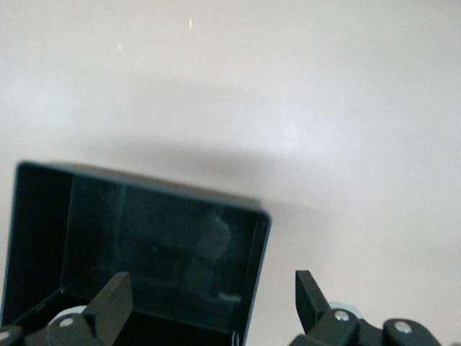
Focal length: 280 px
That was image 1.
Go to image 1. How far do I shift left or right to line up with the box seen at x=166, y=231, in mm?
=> Roughly 93 mm to the left for the box seen at x=166, y=231.
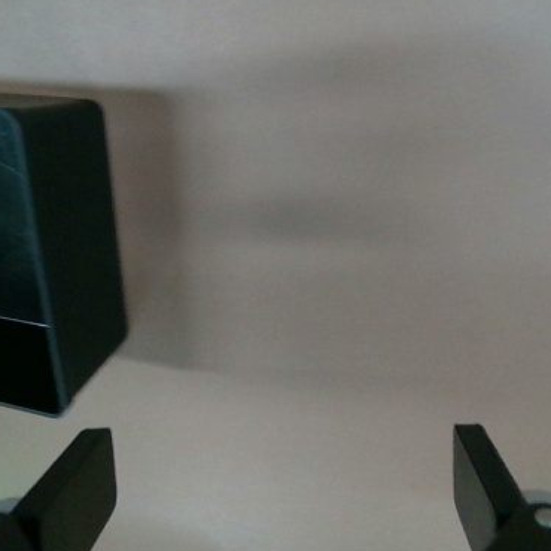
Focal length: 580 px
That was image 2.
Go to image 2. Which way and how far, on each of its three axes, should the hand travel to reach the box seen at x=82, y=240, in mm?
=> Should be 172 mm to the left, 16 mm up and 285 mm forward.
